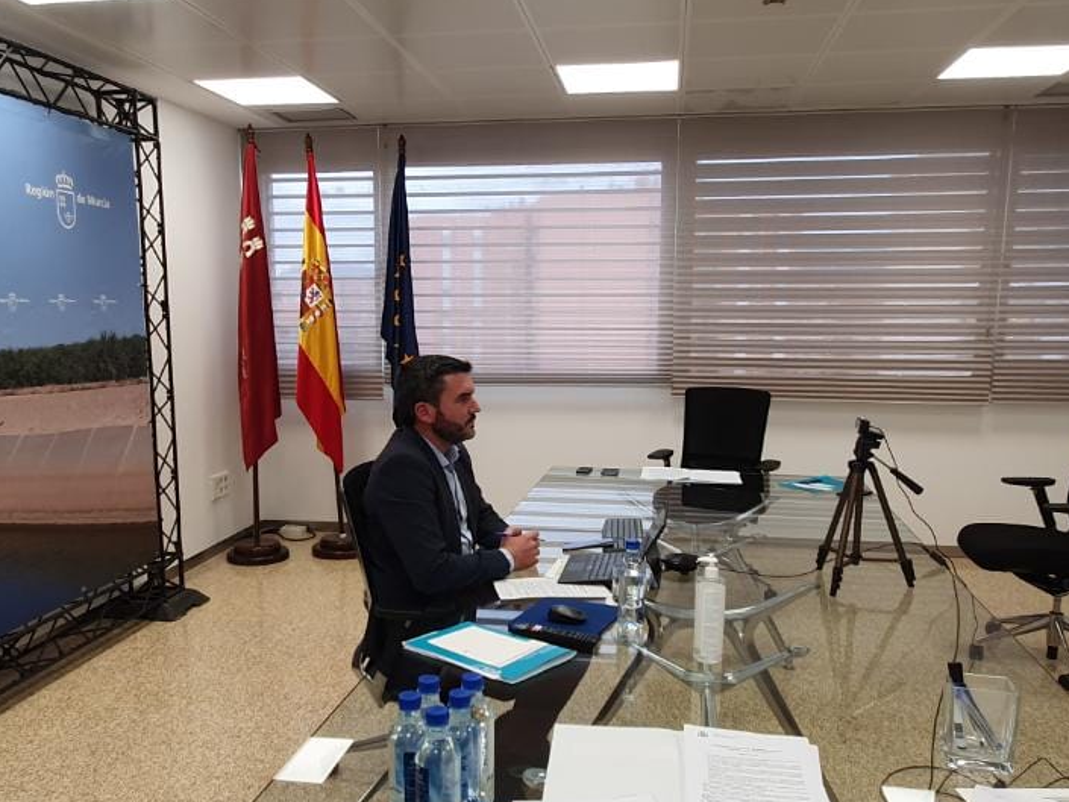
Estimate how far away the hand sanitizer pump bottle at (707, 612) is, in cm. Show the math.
Edges: (711, 554), (708, 670)
Actual size ≈ 26.9 cm
Apparent size = √((711 - 708)² + (670 - 554)²) = 116 px
Focal length ≈ 790 px
Depth = focal length · actual size / apparent size = 790 · 26.9 / 116 = 183.2 cm
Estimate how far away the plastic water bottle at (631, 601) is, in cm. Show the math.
Edges: (636, 538), (629, 649)
Actual size ≈ 29.1 cm
Apparent size = √((636 - 629)² + (649 - 538)²) = 111 px
Depth = focal length · actual size / apparent size = 790 · 29.1 / 111 = 207.1 cm
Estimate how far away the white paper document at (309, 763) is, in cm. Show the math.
Edges: (274, 778), (354, 741)
Actual size ≈ 16.2 cm
Apparent size = √((354 - 274)² + (778 - 741)²) = 88 px
Depth = focal length · actual size / apparent size = 790 · 16.2 / 88 = 145.4 cm
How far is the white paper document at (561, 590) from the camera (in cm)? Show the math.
Edges: (494, 589), (608, 588)
Actual size ≈ 31.1 cm
Apparent size = √((608 - 494)² + (589 - 588)²) = 114 px
Depth = focal length · actual size / apparent size = 790 · 31.1 / 114 = 215.5 cm
